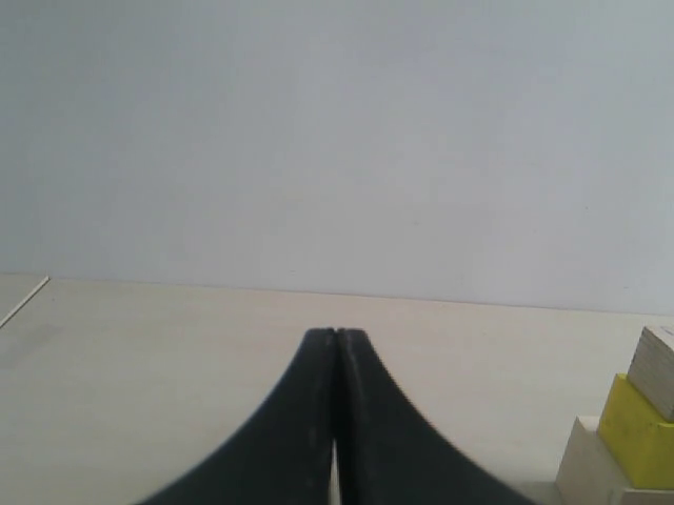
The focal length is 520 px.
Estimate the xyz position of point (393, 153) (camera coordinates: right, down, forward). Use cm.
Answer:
(7.8, -10.2, 69.3)

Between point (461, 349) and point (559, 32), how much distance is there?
1.346ft

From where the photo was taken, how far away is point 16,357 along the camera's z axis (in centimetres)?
59.3

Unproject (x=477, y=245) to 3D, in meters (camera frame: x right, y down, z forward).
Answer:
(0.206, 0.024, 0.748)

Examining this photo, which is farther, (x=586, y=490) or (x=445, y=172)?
(x=445, y=172)

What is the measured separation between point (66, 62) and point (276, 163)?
28.2 centimetres

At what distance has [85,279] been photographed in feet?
2.51

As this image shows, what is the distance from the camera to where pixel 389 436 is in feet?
0.24

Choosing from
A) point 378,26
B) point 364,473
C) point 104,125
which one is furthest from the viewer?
point 104,125

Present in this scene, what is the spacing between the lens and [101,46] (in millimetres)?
637

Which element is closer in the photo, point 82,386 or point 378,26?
point 82,386

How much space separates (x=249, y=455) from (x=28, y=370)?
2.012 feet

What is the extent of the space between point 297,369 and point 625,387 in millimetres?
399

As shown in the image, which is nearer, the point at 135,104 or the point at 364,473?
the point at 364,473

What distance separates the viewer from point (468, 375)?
622 mm

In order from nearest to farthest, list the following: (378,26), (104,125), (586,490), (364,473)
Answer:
(364,473), (586,490), (378,26), (104,125)

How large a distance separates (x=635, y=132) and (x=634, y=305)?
27.2 cm

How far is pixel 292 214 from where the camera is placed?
28.64 inches

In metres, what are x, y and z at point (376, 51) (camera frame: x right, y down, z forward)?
(0.051, -0.219, 0.640)

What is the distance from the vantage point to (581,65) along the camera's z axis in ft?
2.13

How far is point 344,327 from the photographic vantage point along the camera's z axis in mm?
696

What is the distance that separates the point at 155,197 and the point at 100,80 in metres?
0.16

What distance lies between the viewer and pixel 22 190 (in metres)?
0.71
